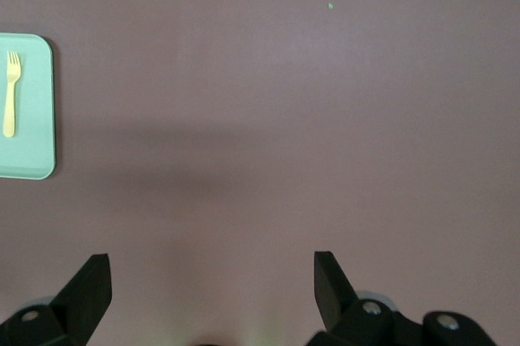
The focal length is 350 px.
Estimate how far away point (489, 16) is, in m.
0.559
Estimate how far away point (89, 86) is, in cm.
62.3
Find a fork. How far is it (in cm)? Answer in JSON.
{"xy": [13, 63], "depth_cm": 62.2}
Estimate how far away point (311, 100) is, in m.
0.601
